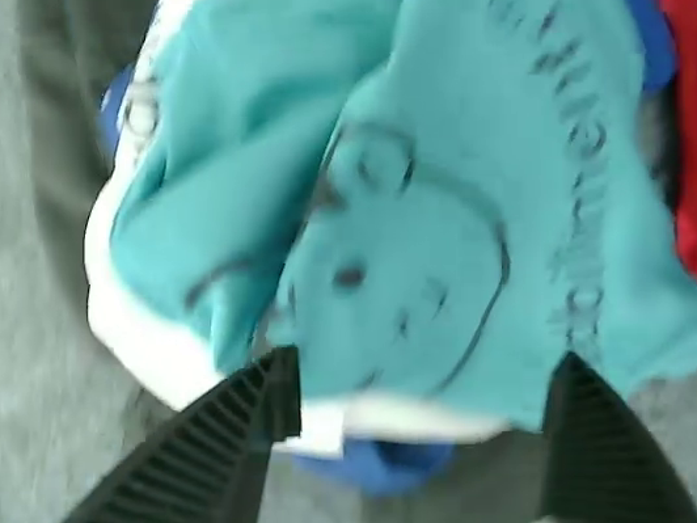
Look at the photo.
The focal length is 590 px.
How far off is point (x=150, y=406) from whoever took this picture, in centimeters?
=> Approximately 25.7 cm
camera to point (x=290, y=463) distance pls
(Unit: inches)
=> Approximately 10.1 in
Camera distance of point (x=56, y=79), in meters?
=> Approximately 0.252 m
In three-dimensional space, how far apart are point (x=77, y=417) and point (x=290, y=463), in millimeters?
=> Approximately 96 mm
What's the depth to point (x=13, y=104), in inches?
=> Approximately 10.0 in
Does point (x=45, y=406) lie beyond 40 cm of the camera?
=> No
